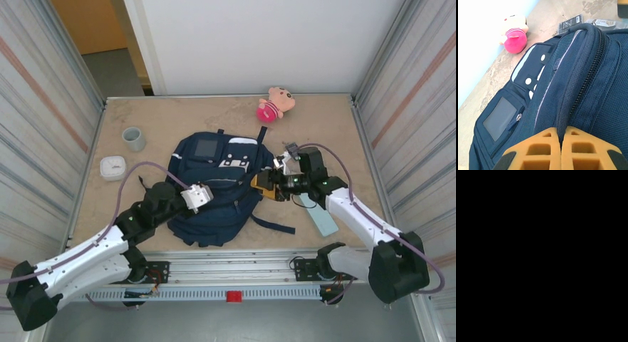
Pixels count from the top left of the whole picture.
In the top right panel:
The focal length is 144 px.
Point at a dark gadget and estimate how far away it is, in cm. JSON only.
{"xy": [569, 23], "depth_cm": 47.5}
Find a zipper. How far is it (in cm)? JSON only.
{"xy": [589, 75], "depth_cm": 9.8}
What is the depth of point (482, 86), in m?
0.543
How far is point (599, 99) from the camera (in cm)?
9.8
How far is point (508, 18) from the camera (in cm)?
54.6
